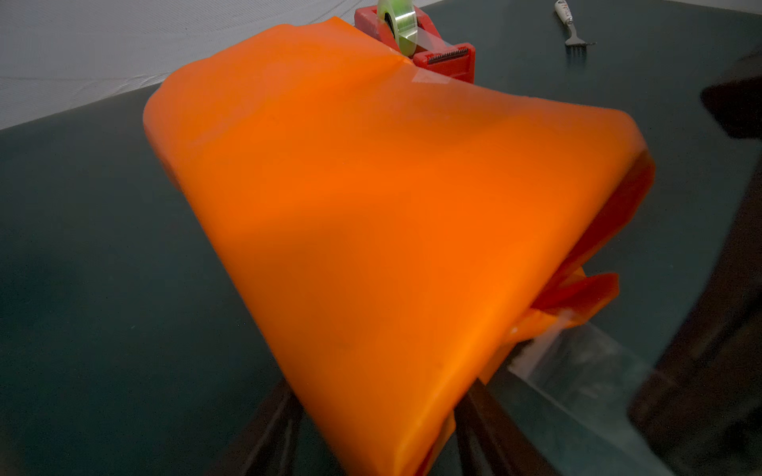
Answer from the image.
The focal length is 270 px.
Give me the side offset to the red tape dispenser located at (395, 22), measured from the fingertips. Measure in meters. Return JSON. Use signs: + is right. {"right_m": 0.019}
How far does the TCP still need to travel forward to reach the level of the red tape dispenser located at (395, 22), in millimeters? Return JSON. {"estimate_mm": 210}
